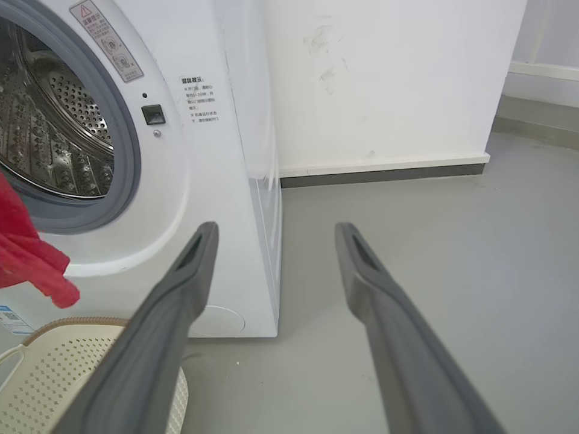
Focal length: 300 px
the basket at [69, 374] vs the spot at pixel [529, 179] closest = basket at [69, 374]
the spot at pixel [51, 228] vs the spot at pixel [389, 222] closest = spot at pixel [51, 228]
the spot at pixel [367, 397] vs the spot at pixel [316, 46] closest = spot at pixel [367, 397]
